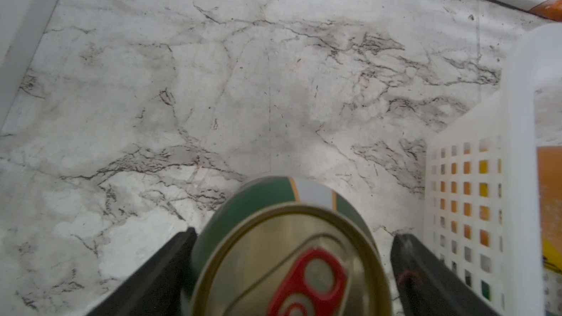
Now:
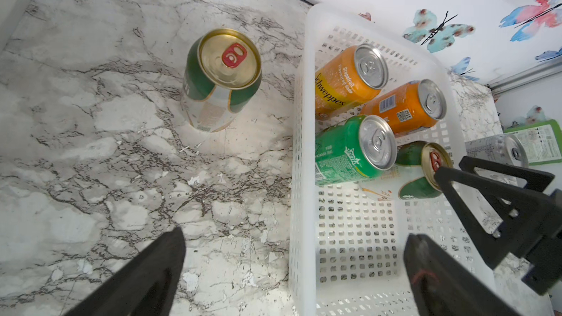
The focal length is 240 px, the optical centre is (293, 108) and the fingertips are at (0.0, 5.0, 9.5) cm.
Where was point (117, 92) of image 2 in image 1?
[133, 208]
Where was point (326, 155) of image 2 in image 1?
out of view
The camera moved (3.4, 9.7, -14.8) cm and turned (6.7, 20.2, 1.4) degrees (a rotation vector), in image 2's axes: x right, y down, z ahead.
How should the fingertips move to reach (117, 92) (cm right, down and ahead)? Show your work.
Match in image 1: (133, 208)
Lens distortion: small
Corrected for the turn = (133, 208) rotated by (-6.7, -20.2, -1.4) degrees = (-55, 304)
Parallax in y = 304 - 92 = 212 px
Pixels from centre = 304 - 108 = 196 px
Depth = (focal length * move down - pixels from centre * move ahead) / parallax = (240 * 9.7 - 196 * (-14.8)) / 212 = (2328 - (-2900.8)) / 212 = 5228.8 / 212 = 24.7 cm
Right of the camera = (x - centre x) * depth / focal length = (117 - 293) * 24.7 / 240 = -18.1 cm
Down from the camera = (y - centre y) * depth / focal length = (92 - 108) * 24.7 / 240 = -1.6 cm
Offset = (right, down, depth) - fingertips = (-18.1, -1.6, 24.7) - (0.0, 5.0, 9.5) = (-18.1, -6.6, 15.2) cm
Is that point where the fingertips would close? no
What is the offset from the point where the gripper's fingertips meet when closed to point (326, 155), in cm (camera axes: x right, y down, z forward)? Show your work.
Match in image 1: out of view, so can't triangulate
Depth by eye ~ 26.0 cm
Right of the camera ~ 3.6 cm
Down from the camera ~ 4.7 cm
Offset = (right, down, depth) - fingertips = (3.6, 4.7, 26.0) - (0.0, 5.0, 9.5) = (3.6, -0.3, 16.5) cm
Is that point where the fingertips would close? no
